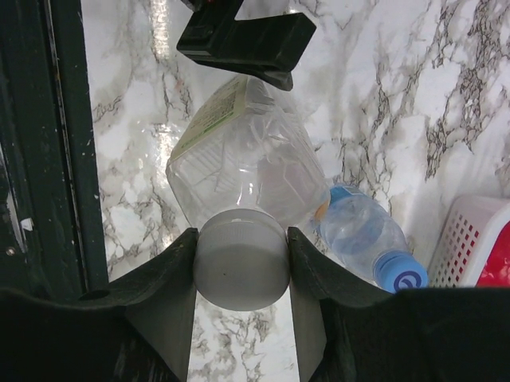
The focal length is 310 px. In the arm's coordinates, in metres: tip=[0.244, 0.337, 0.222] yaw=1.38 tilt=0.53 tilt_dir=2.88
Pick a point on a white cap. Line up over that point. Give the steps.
White cap: at (241, 274)
Where the gripper would land: (244, 233)
Error right in the picture ≈ -0.001 m
Error up in the picture ≈ 0.000 m
Picture right, in the arm's axes = (cos(yaw), sin(yaw)) = (cos(1.38), sin(1.38)) = (0.190, 0.982)
Picture up, in the arm's axes = (-sin(yaw), cos(yaw)) = (-0.982, 0.190)
Move = error right × picture right + error up × picture up = -0.001 × (0.190, 0.982) + 0.000 × (-0.982, 0.190) = (0.000, -0.001) m
Target = tip + move = (0.244, 0.337) + (0.000, -0.001) = (0.244, 0.336) m
Length of the move = √(0.000² + (-0.001)²) = 0.001 m
Lined up already (within 0.02 m)? 0.001 < 0.02, so yes
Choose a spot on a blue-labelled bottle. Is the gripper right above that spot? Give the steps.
Blue-labelled bottle: at (360, 232)
Where the gripper would land: (244, 233)
Error right in the picture ≈ 0.094 m
Error up in the picture ≈ -0.049 m
Picture right, in the arm's axes = (cos(yaw), sin(yaw)) = (cos(1.38), sin(1.38)) = (0.190, 0.982)
Picture up, in the arm's axes = (-sin(yaw), cos(yaw)) = (-0.982, 0.190)
Move = error right × picture right + error up × picture up = 0.094 × (0.190, 0.982) + (-0.049) × (-0.982, 0.190) = (0.066, 0.083) m
Target = tip + move = (0.244, 0.337) + (0.066, 0.083) = (0.310, 0.420) m
Length of the move = √(0.066² + 0.083²) = 0.106 m
Lined up (within 0.02 m)? 0.106 ≥ 0.02, so no
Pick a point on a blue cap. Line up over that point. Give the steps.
Blue cap: at (397, 270)
Where the gripper would land: (244, 233)
Error right in the picture ≈ 0.102 m
Error up in the picture ≈ -0.055 m
Picture right, in the arm's axes = (cos(yaw), sin(yaw)) = (cos(1.38), sin(1.38)) = (0.190, 0.982)
Picture up, in the arm's axes = (-sin(yaw), cos(yaw)) = (-0.982, 0.190)
Move = error right × picture right + error up × picture up = 0.102 × (0.190, 0.982) + (-0.055) × (-0.982, 0.190) = (0.073, 0.090) m
Target = tip + move = (0.244, 0.337) + (0.073, 0.090) = (0.317, 0.427) m
Length of the move = √(0.073² + 0.090²) = 0.116 m
Lined up already (within 0.02 m)? 0.116 ≥ 0.02, so no
